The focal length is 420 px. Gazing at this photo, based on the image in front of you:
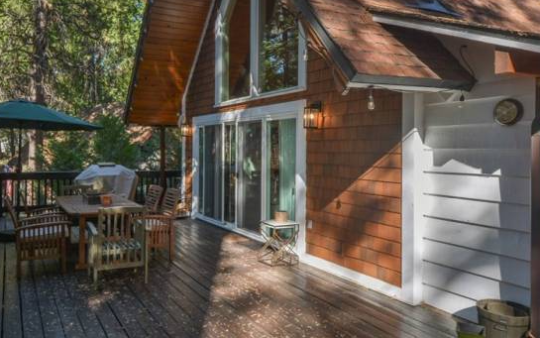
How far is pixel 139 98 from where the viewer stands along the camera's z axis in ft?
29.6

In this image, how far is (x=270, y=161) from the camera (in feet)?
20.9

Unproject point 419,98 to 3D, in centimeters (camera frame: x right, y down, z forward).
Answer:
(144, -69, 420)

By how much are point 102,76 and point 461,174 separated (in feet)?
46.4

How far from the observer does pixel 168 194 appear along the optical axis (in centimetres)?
651

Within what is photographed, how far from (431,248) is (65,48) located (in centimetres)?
1322

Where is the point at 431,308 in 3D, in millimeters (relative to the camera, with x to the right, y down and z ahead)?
(1527, 1325, 4284)

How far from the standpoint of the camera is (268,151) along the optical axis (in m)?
6.43

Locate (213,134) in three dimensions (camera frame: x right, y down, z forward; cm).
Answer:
(-111, -68, 811)

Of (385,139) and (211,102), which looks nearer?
(385,139)

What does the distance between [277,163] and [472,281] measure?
303cm

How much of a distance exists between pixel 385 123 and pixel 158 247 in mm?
3155

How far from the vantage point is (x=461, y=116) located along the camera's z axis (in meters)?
3.97

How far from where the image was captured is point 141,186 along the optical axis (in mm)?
9271

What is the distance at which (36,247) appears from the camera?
4.72 meters

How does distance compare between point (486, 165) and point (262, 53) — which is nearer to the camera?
point (486, 165)

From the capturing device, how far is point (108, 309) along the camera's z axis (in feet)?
12.7

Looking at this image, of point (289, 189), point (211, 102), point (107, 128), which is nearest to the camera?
point (289, 189)

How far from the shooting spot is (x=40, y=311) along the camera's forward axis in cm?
378

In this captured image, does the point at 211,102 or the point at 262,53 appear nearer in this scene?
the point at 262,53

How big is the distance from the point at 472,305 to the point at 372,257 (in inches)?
41.1

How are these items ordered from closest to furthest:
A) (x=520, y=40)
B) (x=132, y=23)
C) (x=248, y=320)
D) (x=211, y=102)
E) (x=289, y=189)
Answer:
(x=520, y=40), (x=248, y=320), (x=289, y=189), (x=211, y=102), (x=132, y=23)

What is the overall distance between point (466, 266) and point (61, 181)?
784 centimetres
